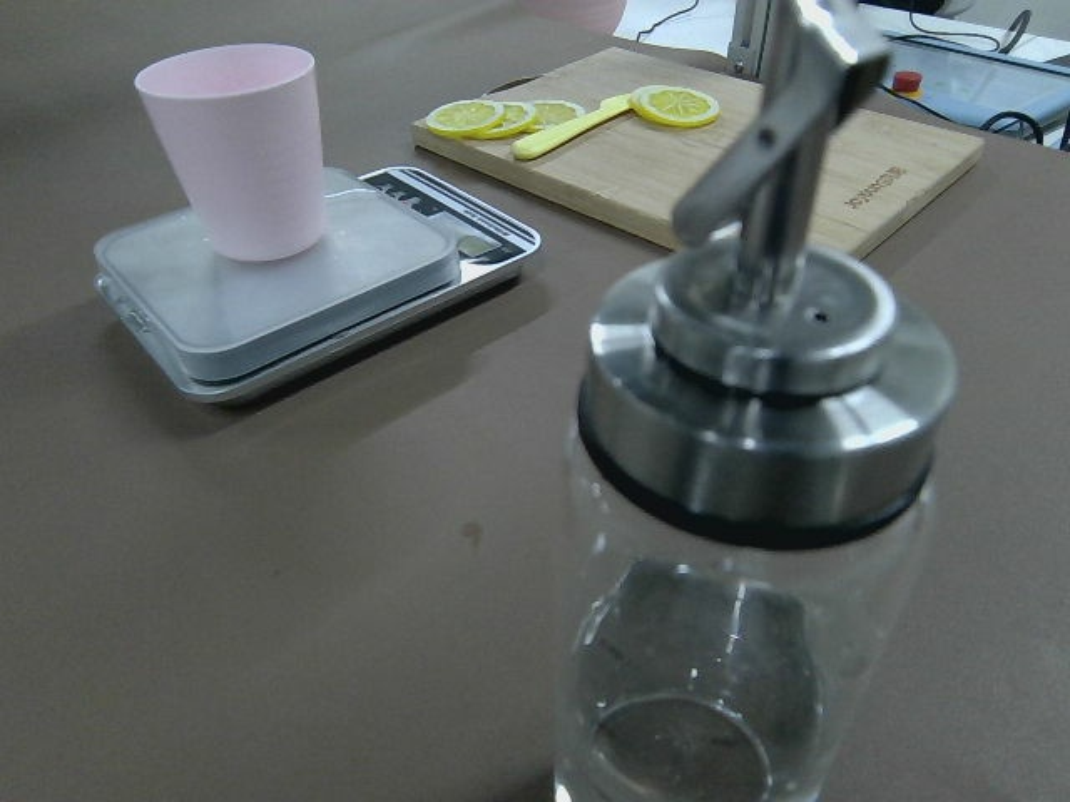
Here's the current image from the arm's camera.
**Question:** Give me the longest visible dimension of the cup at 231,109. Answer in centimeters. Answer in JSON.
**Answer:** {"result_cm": 10.0}

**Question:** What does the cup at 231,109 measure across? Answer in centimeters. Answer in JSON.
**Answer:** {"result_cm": 6.6}

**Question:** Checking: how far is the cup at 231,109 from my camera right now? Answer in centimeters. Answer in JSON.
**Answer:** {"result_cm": 31.8}

